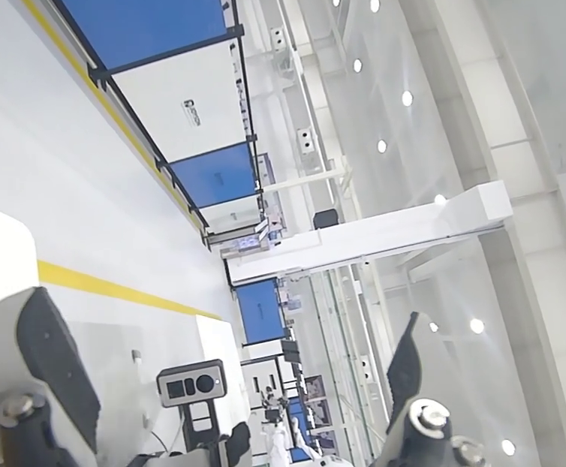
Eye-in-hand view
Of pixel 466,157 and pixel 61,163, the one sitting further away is pixel 466,157.
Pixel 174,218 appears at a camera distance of 407 centimetres.
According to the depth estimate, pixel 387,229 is 577 centimetres from the camera.
